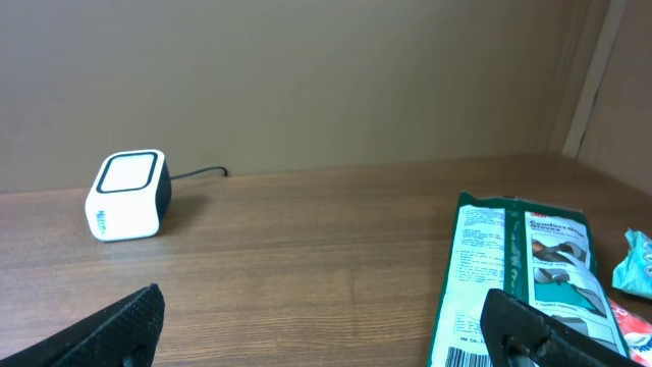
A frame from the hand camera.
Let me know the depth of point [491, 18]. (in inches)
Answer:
21.3 in
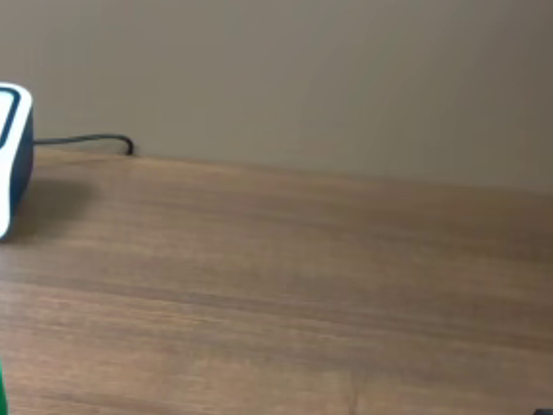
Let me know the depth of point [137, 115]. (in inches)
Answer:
24.0 in
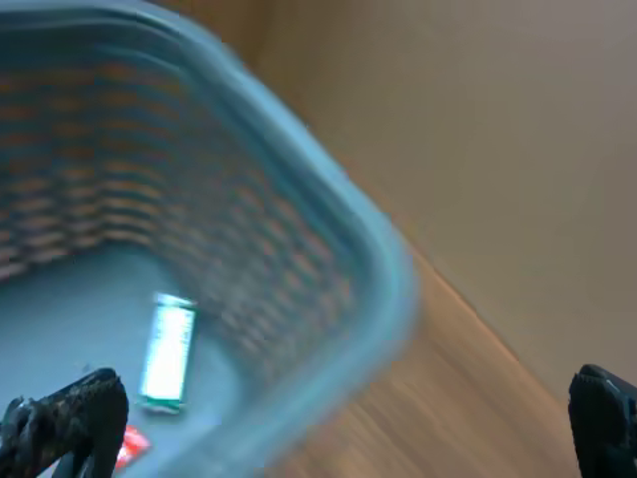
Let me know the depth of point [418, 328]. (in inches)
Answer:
23.0 in
